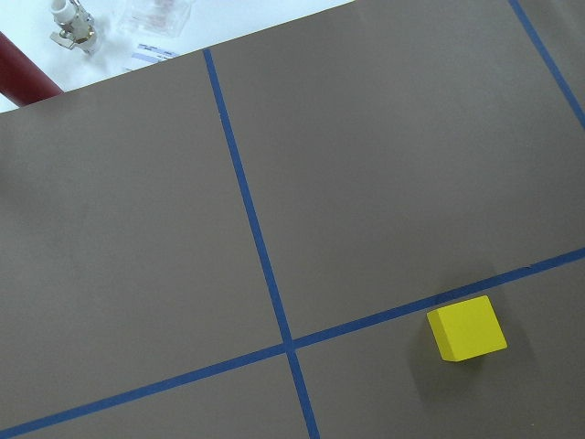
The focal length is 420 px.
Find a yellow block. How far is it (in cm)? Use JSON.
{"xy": [466, 328], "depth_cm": 39.3}
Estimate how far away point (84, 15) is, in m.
0.680
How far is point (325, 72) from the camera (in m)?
0.543
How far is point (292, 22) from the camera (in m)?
0.572
